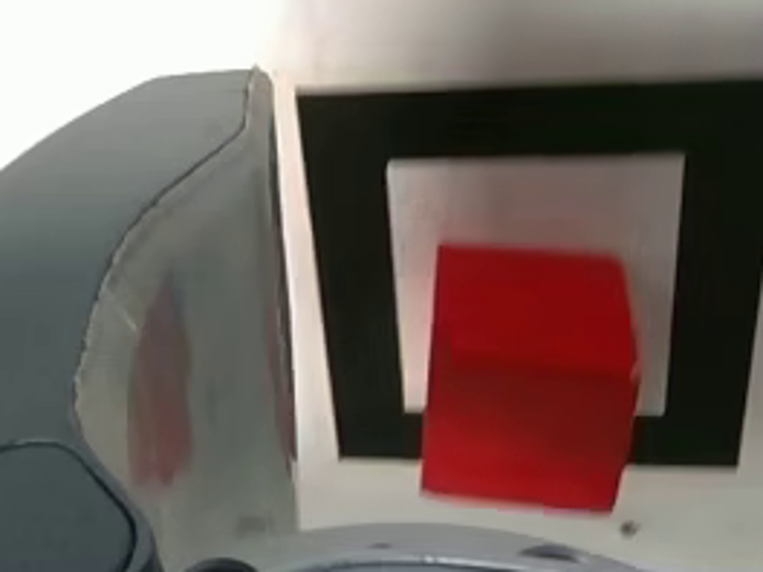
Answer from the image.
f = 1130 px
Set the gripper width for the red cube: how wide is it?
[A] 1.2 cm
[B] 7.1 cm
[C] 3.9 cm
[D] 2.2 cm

[C]

